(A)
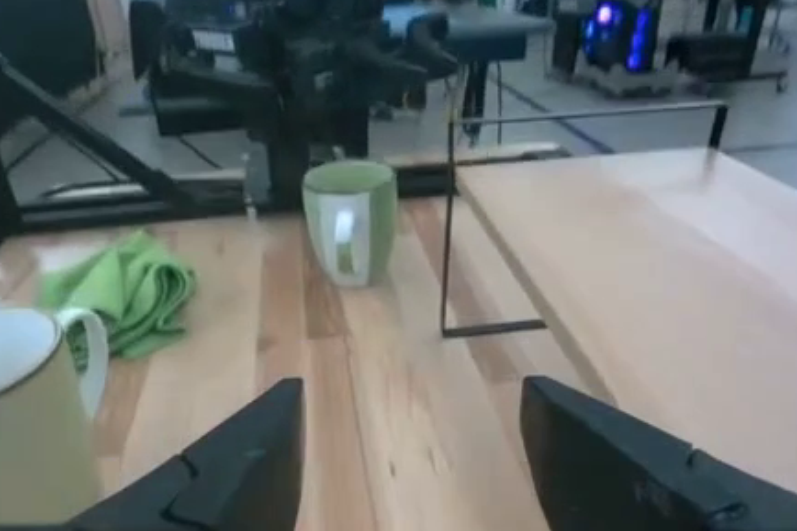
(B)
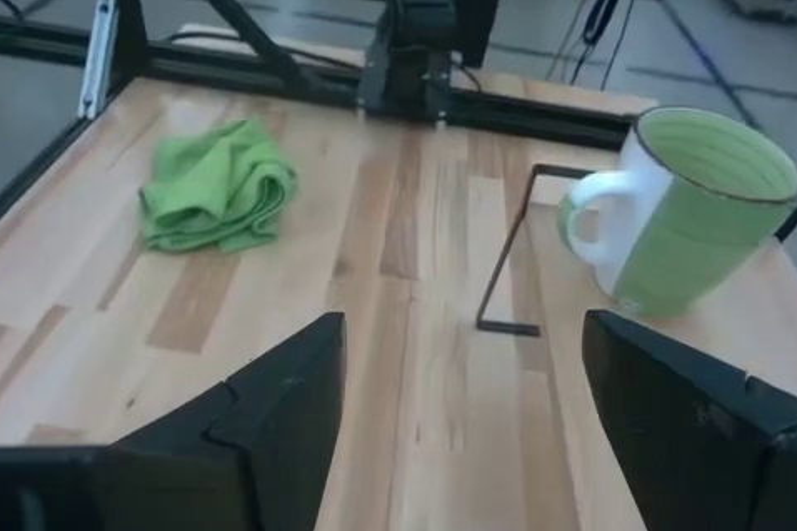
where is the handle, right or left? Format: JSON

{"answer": "right"}

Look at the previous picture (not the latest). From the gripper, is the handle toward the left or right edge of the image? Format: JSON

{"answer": "left"}

